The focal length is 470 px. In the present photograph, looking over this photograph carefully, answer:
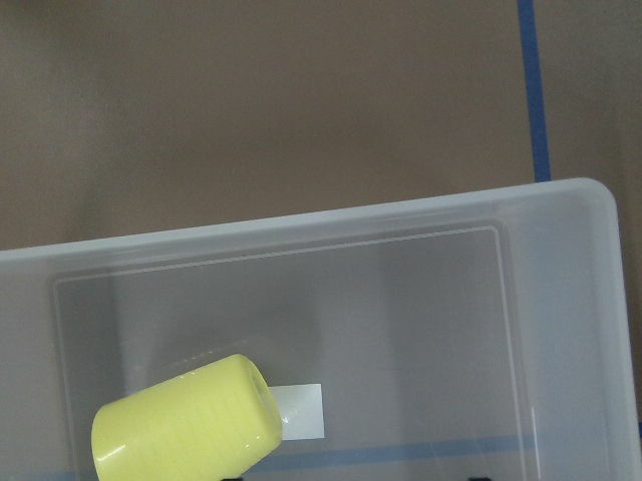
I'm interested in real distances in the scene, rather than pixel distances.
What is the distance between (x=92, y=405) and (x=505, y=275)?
0.925ft

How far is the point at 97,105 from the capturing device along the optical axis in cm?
30.9

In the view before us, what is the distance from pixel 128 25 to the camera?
0.308 metres

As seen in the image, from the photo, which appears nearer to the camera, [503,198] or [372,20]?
[503,198]

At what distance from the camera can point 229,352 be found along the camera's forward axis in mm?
304

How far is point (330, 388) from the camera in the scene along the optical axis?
0.302 m

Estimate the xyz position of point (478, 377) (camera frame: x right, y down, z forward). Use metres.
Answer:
(0.101, 0.086, 0.299)

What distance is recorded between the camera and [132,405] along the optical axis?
242 millimetres

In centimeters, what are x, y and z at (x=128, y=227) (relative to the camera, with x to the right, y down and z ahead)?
(-12.7, -1.0, 30.8)

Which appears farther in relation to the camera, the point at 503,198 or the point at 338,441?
the point at 338,441

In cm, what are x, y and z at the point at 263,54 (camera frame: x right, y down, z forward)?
(-3.8, -12.3, 30.5)

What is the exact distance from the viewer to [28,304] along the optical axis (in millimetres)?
309

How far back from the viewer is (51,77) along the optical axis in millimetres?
310

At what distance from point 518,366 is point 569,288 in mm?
83

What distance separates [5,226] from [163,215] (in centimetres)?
10.7

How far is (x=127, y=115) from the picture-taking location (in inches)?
12.13

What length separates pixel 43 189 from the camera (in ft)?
1.017

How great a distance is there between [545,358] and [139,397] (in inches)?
9.18

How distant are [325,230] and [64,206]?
0.571ft

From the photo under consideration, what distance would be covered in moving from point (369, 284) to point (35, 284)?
221 mm

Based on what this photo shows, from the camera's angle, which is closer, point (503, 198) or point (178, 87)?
point (503, 198)
